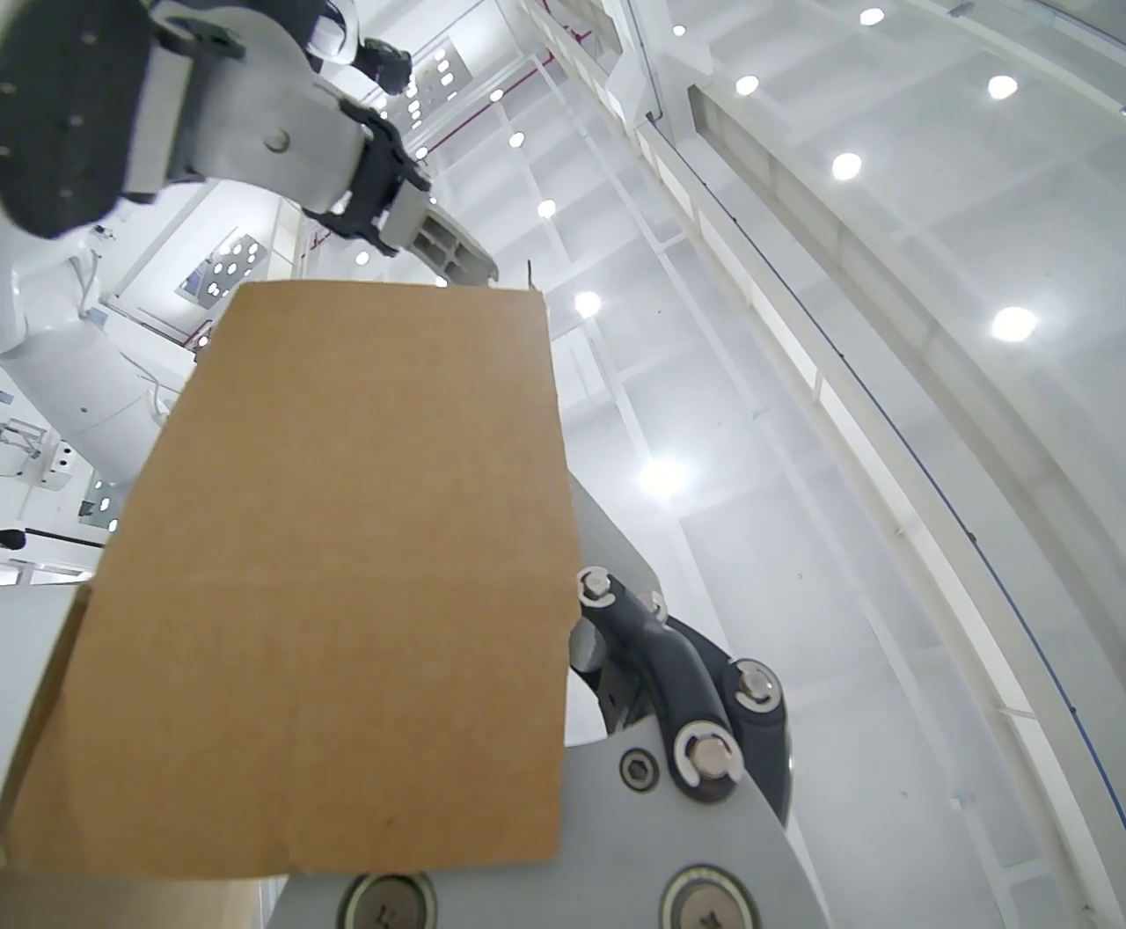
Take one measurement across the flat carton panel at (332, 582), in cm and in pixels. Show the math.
Physical size ≈ 7.0 cm
Endpoints: (97, 571), (575, 595)
Size in the image = √((575 - 97)² + (595 - 571)²) = 479 px
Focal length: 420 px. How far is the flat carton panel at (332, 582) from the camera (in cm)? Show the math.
Depth = focal length × physical size / size in the image = 420 × 7.0 / 479 = 6.1 cm
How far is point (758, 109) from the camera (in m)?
4.868
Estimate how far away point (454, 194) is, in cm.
769.3
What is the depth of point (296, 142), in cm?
13.8
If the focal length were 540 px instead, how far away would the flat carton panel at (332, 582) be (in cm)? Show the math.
Depth = focal length × physical size / size in the image = 540 × 7.0 / 479 = 7.9 cm
